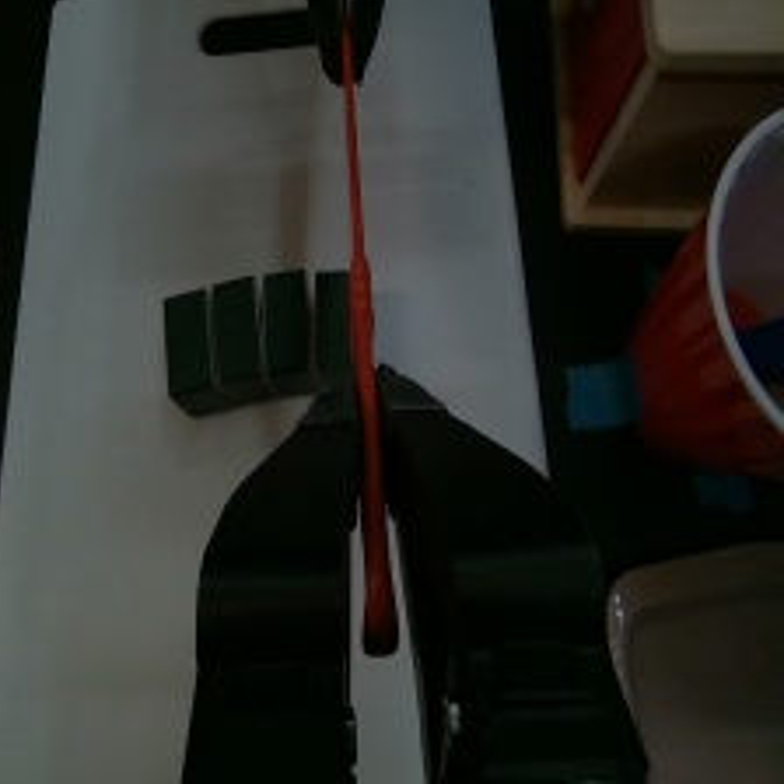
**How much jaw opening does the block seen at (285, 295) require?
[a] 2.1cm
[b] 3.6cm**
[a]

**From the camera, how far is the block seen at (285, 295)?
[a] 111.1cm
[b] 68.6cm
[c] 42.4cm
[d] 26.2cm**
[d]

